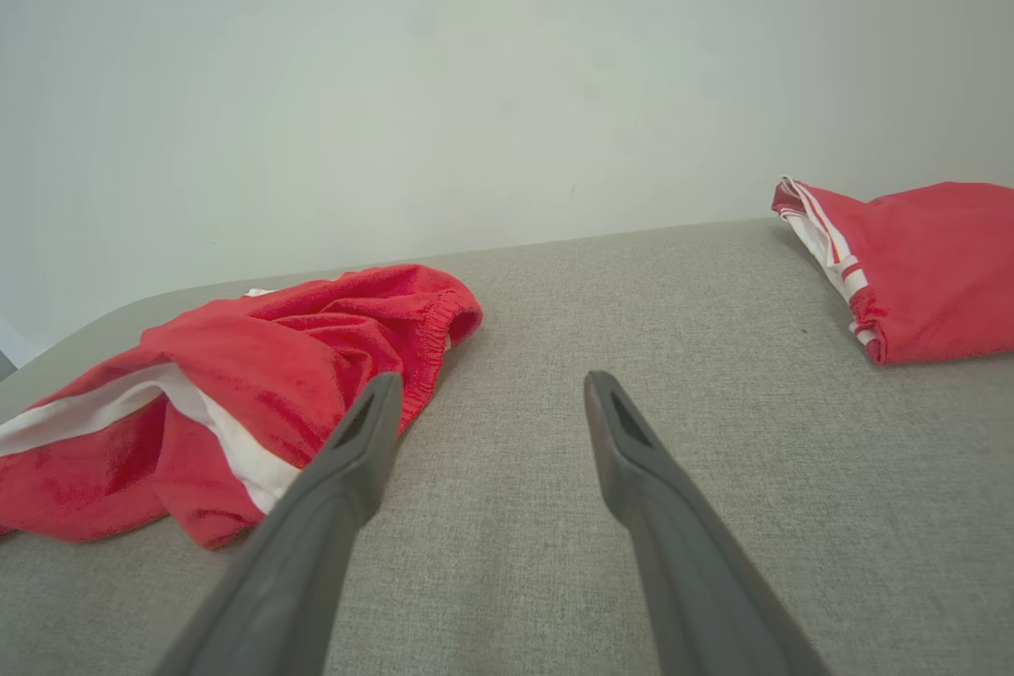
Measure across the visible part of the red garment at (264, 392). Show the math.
Physical size ≈ 25.2 cm
Edges: (18, 529), (461, 283)
Size in pixels = √((461 - 18)² + (529 - 283)²) = 507 px
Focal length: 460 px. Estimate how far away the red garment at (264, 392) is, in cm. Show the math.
Distance = focal length · physical size / size in pixels = 460 · 25.2 / 507 = 22.9 cm
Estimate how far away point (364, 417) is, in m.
0.09
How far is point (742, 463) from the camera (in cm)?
18.4
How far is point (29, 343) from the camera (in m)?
0.92
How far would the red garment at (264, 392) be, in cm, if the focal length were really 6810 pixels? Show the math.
Distance = focal length · physical size / size in pixels = 6810 · 25.2 / 507 = 338.5 cm
